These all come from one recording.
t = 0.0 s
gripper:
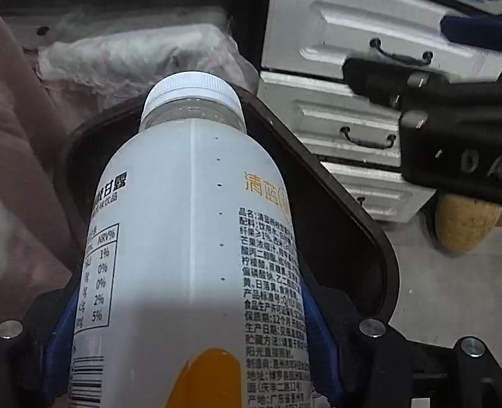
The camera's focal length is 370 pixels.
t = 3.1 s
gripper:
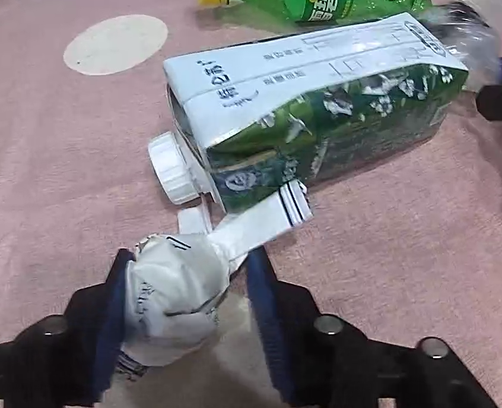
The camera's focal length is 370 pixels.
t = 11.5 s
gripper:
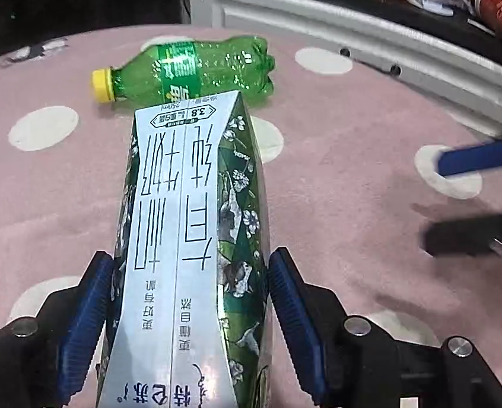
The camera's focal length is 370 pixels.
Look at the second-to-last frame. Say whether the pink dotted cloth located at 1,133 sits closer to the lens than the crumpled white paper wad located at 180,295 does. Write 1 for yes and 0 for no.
0

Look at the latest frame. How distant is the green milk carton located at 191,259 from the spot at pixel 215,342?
Approximately 0.026 m.

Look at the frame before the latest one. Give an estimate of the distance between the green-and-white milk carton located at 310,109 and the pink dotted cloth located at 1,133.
They're about 0.169 m apart.

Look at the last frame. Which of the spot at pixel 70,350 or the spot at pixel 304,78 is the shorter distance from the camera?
The spot at pixel 70,350 sits closer.

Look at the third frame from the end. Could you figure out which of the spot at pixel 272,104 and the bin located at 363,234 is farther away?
The spot at pixel 272,104 is the more distant one.

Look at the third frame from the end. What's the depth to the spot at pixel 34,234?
The depth is 0.161 m.

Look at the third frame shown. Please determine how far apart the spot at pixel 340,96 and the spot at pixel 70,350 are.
Roughly 0.348 m.

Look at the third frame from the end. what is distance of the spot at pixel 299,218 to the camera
It's roughly 0.378 m from the lens.

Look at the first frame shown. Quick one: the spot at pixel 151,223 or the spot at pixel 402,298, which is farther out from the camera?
The spot at pixel 402,298, I'd say.

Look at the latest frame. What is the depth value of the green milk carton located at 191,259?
Maybe 0.105 m.

